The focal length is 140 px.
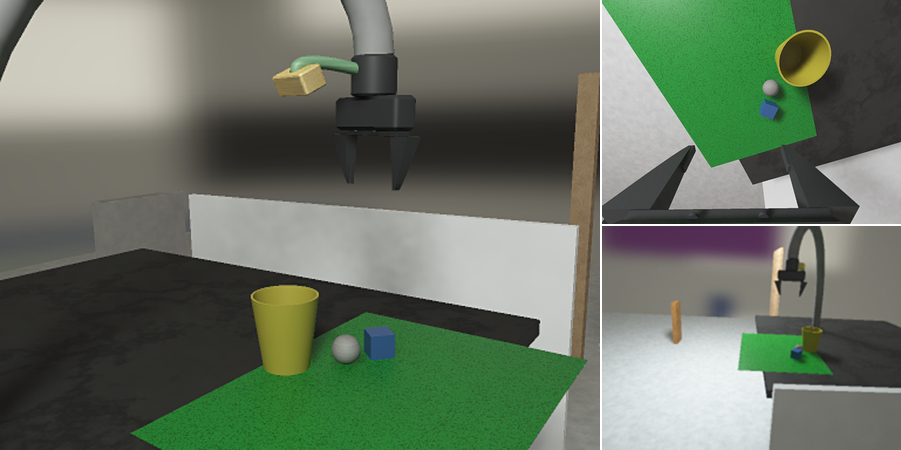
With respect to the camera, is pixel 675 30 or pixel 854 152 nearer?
pixel 675 30

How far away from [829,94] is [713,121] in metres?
0.32

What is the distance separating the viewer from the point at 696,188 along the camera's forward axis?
176.9 centimetres

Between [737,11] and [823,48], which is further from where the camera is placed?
[737,11]

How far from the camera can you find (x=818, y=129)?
1.398ft

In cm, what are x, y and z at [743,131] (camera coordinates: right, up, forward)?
(-2.2, -5.5, 41.9)

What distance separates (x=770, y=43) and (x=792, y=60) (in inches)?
2.53

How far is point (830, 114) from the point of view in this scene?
0.41m

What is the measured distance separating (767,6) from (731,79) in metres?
0.17

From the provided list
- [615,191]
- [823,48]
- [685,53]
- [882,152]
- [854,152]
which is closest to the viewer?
[823,48]

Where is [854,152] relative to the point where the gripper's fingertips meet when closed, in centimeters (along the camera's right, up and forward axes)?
(34.8, -9.8, 33.4)

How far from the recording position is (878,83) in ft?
1.22

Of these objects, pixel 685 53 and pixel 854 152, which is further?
pixel 854 152

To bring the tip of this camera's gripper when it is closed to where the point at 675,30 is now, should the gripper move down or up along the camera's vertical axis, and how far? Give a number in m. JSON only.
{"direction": "up", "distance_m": 0.206}

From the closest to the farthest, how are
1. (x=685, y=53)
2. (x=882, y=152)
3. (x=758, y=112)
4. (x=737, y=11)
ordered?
(x=737, y=11) < (x=685, y=53) < (x=758, y=112) < (x=882, y=152)

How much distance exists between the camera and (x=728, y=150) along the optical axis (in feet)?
1.47

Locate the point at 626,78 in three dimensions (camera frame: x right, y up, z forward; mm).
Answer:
(-1025, 278, 1185)

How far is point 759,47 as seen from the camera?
1.069 feet

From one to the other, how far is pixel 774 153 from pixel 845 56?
32.3 cm

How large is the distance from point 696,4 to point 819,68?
272 millimetres

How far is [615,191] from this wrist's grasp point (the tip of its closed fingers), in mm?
2474

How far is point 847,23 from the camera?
12.30 inches

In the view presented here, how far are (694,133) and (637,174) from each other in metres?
1.79

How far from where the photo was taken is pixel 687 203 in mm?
1883

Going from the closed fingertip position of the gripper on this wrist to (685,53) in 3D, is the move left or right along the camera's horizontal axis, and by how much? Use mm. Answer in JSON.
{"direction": "left", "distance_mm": 136}

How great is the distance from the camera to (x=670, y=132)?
1.42 m

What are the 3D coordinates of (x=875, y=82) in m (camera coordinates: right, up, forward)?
(0.317, 0.075, 0.371)
